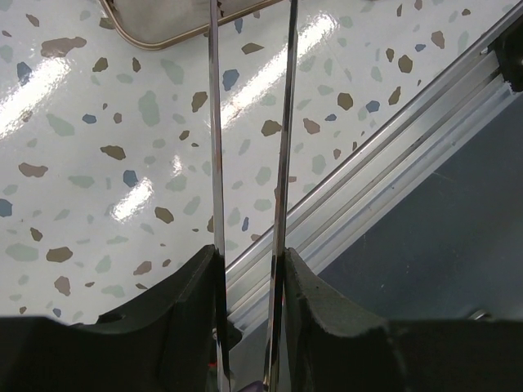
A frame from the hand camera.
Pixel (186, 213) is 0 millimeters above the table.
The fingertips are 159 millimeters off the table.
